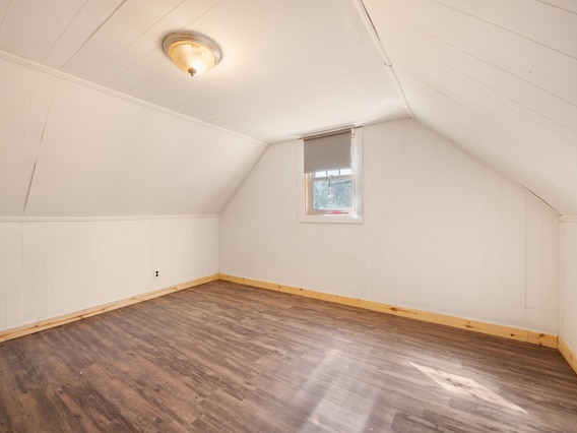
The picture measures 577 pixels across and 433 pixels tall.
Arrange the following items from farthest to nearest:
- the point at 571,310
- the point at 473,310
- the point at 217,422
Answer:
the point at 473,310 → the point at 571,310 → the point at 217,422

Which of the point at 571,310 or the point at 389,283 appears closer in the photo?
the point at 571,310

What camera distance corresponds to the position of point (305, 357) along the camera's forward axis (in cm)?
215

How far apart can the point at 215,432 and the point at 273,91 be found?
2484mm

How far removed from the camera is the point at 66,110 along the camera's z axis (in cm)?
203

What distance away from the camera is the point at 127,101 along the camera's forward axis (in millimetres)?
2284

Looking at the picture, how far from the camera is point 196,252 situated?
431 cm

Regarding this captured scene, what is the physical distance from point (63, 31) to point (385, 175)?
3.10 m

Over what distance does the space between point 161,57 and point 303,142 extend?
228 centimetres

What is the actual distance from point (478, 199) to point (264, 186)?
2.76 meters

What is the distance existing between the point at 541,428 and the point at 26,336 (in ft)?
13.4

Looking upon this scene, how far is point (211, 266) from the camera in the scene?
4.59m

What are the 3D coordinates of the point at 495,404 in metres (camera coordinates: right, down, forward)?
(1.29, 1.17, 1.68)

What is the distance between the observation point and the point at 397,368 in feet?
6.60

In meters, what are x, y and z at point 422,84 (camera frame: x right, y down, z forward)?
(0.93, -0.92, 1.85)

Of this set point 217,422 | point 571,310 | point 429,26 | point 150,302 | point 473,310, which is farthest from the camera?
point 150,302

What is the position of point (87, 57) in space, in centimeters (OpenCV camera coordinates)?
(-140, -111, 171)

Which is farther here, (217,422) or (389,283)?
(389,283)

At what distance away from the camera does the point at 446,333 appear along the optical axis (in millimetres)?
2618

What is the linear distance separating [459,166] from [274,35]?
2294 millimetres

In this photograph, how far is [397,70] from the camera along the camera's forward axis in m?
1.94

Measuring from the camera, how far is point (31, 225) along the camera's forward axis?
8.31ft

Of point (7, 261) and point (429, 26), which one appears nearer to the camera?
point (429, 26)
